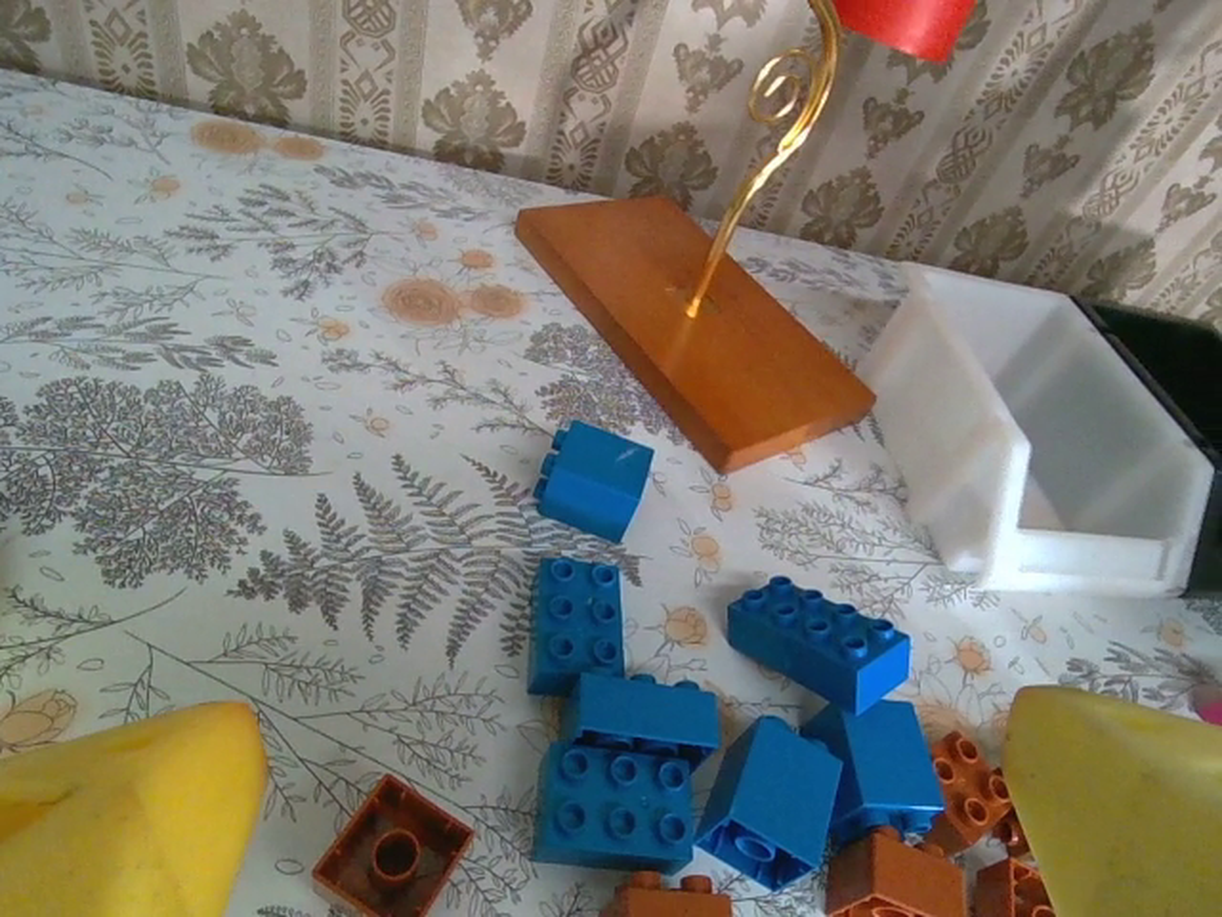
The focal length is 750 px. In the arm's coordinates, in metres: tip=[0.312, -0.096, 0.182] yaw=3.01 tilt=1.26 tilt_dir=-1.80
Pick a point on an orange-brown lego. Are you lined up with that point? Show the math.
Orange-brown lego: at (888, 877)
Where the gripper would land if lowered straight down: below the picture
Error right in the picture ~ 0.124 m
Error up in the picture ~ 0.030 m
Picture right, in the arm's axes = (cos(yaw), sin(yaw)) = (cos(3.01), sin(3.01)) = (-0.991, 0.131)
Picture up, in the arm's axes = (-sin(yaw), cos(yaw)) = (-0.131, -0.991)
Move = error right * picture right + error up * picture up = 0.124 * (-0.991, 0.131) + 0.030 * (-0.131, -0.991) = (-0.127, -0.013) m
Target = tip + move = (0.312, -0.096) + (-0.127, -0.013) = (0.185, -0.109) m
Length of the move = sqrt((-0.127)**2 + (-0.013)**2) = 0.128 m
Lined up (within 0.02 m)? 0.128 >= 0.02, so no
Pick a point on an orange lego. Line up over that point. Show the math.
Orange lego: at (974, 791)
Where the gripper would land if lowered straight down: below the picture
Error right in the picture ~ 0.175 m
Error up in the picture ~ 0.064 m
Picture right, in the arm's axes = (cos(yaw), sin(yaw)) = (cos(3.01), sin(3.01)) = (-0.991, 0.131)
Picture up, in the arm's axes = (-sin(yaw), cos(yaw)) = (-0.131, -0.991)
Move = error right * picture right + error up * picture up = 0.175 * (-0.991, 0.131) + 0.064 * (-0.131, -0.991) = (-0.182, -0.040) m
Target = tip + move = (0.312, -0.096) + (-0.182, -0.040) = (0.130, -0.136) m
Length of the move = sqrt((-0.182)**2 + (-0.040)**2) = 0.186 m
Lined up before moving (within 0.02 m)? 0.186 >= 0.02, so no
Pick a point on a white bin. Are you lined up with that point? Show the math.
White bin: at (1054, 478)
Where the gripper would land if lowered straight down: below the picture
Error right in the picture ~ 0.296 m
Error up in the picture ~ 0.248 m
Picture right, in the arm's axes = (cos(yaw), sin(yaw)) = (cos(3.01), sin(3.01)) = (-0.991, 0.131)
Picture up, in the arm's axes = (-sin(yaw), cos(yaw)) = (-0.131, -0.991)
Move = error right * picture right + error up * picture up = 0.296 * (-0.991, 0.131) + 0.248 * (-0.131, -0.991) = (-0.326, -0.207) m
Target = tip + move = (0.312, -0.096) + (-0.326, -0.207) = (-0.014, -0.303) m
Length of the move = sqrt((-0.326)**2 + (-0.207)**2) = 0.386 m
Lined up (within 0.02 m)? 0.386 >= 0.02, so no
